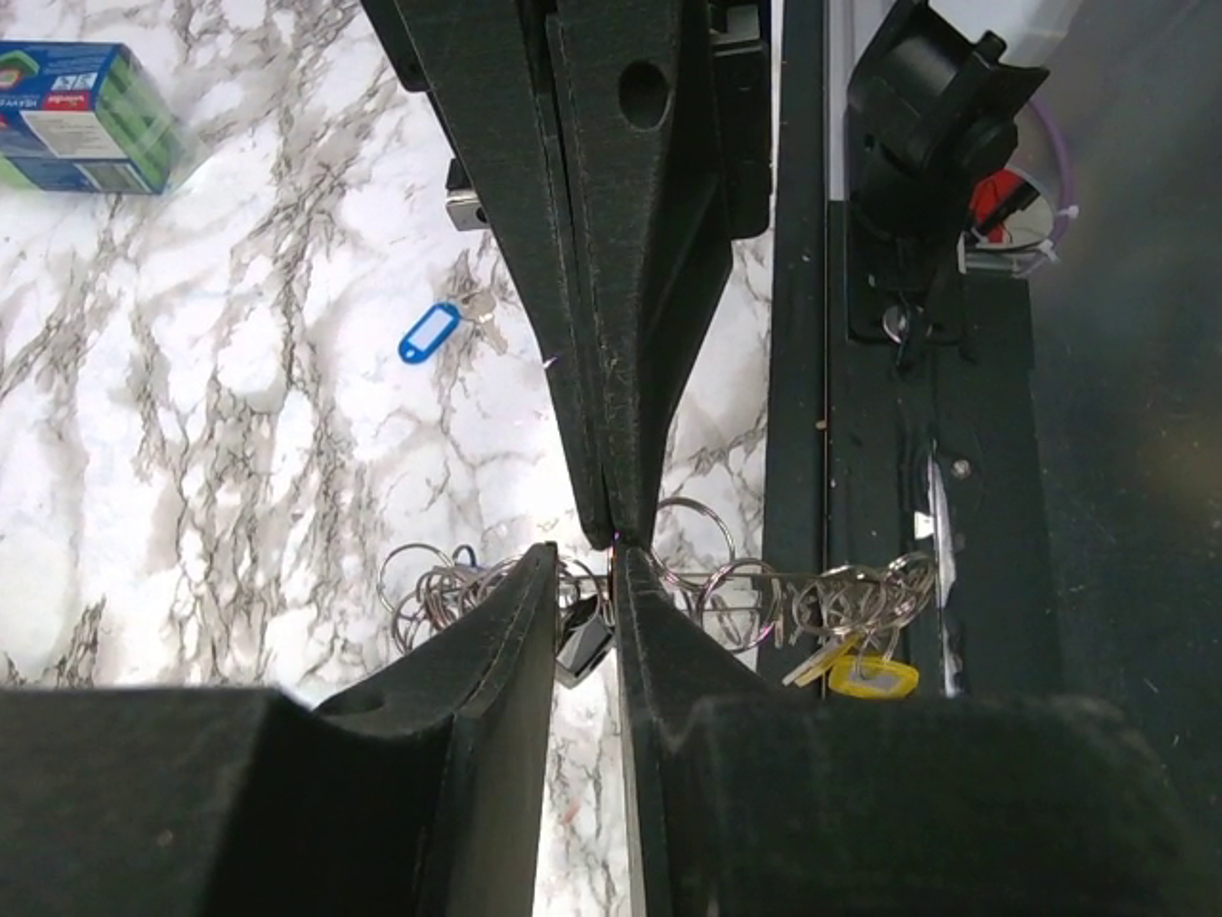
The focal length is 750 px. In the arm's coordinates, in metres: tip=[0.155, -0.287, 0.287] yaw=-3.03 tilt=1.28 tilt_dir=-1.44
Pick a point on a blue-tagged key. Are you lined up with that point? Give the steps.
Blue-tagged key: at (440, 323)
Spot straight below the gripper: (634, 701)
Gap right in the image ≈ -0.124 m
Gap up in the image ≈ 0.234 m
Image right, in the arm's axes = (cos(yaw), sin(yaw)) = (cos(-3.03), sin(-3.03)) = (-0.994, -0.111)
Image up, in the arm's axes = (-sin(yaw), cos(yaw)) = (0.111, -0.994)
Move = gap right × image right + gap up × image up = -0.124 × (-0.994, -0.111) + 0.234 × (0.111, -0.994) = (0.149, -0.219) m
New position = tip + move = (0.155, -0.287) + (0.149, -0.219) = (0.304, -0.506) m
Distance to move = √(0.149² + (-0.219)²) = 0.265 m
Lined up (within 0.02 m)? 0.265 ≥ 0.02, so no
